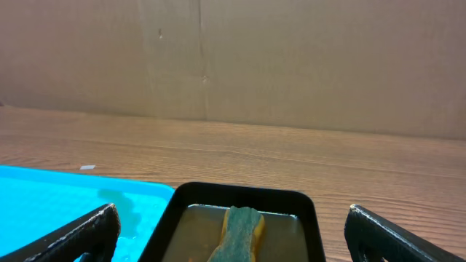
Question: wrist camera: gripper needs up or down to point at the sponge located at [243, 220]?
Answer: Down.

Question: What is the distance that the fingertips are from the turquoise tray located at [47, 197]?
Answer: 40.9 cm.

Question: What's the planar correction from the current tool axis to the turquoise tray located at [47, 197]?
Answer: 29.3 cm left and 18.1 cm down.

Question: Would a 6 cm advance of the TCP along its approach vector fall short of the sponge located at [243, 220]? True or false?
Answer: True.

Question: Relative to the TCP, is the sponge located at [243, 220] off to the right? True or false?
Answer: True.

